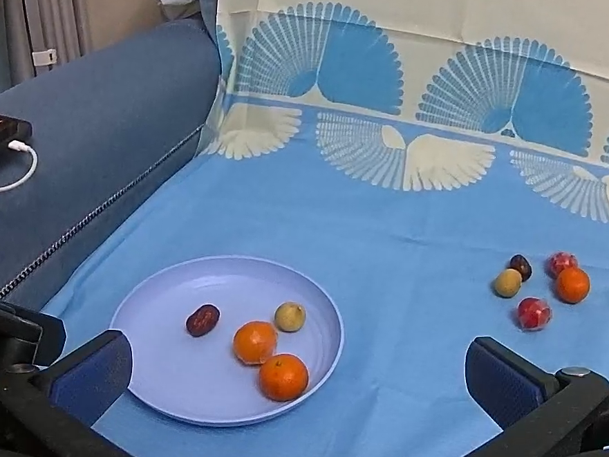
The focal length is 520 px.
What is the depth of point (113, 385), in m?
0.118
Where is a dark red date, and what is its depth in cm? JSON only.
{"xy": [201, 322], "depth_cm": 44.4}
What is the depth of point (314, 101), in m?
0.806
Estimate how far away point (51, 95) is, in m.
0.552
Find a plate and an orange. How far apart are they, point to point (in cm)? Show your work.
Plate: at (193, 379), depth ≈ 40.4 cm
Orange: at (282, 379), depth ≈ 38.0 cm
Difference in the image plane ≈ 7.4 cm
Depth difference = 40.4 - 38.0 = 2.4 cm
Total distance = √(difference in the image plane² + depth difference²) = √(7.4² + 2.4²) = 7.8 cm
